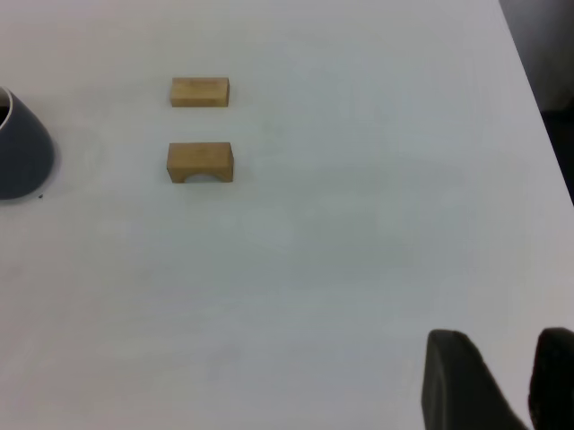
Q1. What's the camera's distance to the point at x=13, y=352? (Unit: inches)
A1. 18.7 inches

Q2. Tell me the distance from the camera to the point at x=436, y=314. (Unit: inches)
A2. 19.2 inches

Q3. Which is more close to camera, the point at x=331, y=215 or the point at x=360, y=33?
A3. The point at x=331, y=215

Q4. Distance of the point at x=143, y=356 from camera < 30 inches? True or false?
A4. True

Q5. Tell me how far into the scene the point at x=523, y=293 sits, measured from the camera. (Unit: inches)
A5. 19.5 inches

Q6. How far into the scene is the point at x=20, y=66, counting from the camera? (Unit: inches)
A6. 25.0 inches

